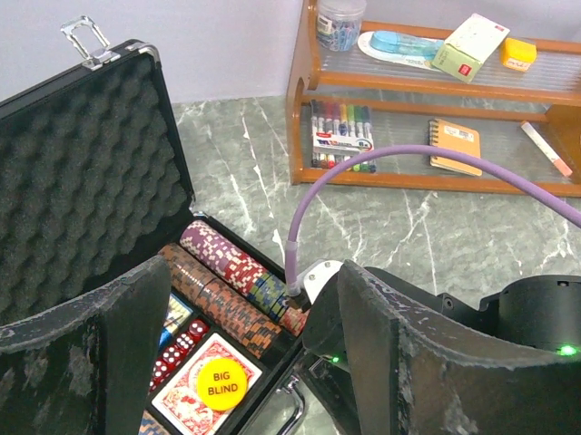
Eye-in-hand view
What depth does the camera see the red-backed card deck seen at (181, 408) at? Answer in a sentence.

The depth at the red-backed card deck seen at (181, 408) is 0.365 metres.

What depth does the camera see the spot at (371, 233) at? Answer in a sentence.

The depth at the spot at (371, 233) is 0.551 metres.

What depth does the camera see the spot at (114, 412) at? Answer in a sentence.

The depth at the spot at (114, 412) is 0.093 metres.

What depth does the camera see the spot at (419, 357) at? Answer in a sentence.

The depth at the spot at (419, 357) is 0.071 metres.

What depth does the camera see the spot at (225, 225) at? Answer in a sentence.

The depth at the spot at (225, 225) is 0.522 metres.

